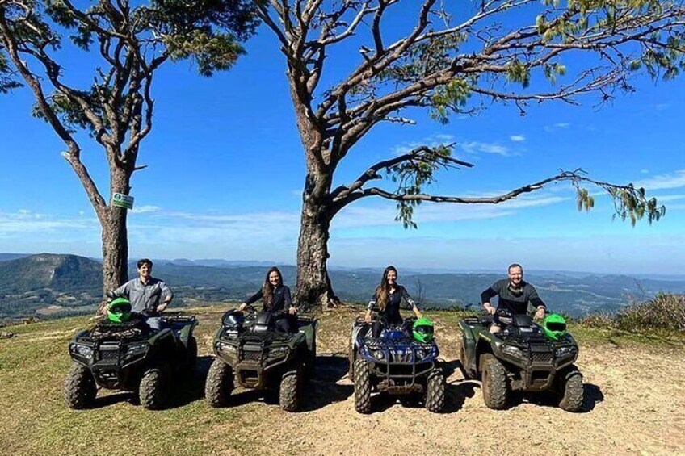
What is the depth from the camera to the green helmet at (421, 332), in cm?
596.5
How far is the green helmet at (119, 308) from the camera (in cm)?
590.6
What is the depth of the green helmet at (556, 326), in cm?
569.5
